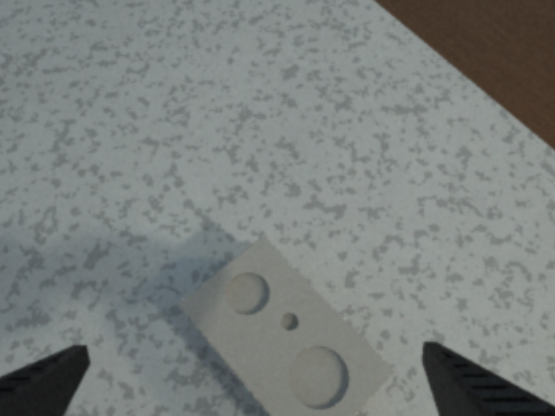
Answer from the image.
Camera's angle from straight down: 28°
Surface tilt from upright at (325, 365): 90°
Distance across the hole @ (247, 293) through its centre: 0.02 meters
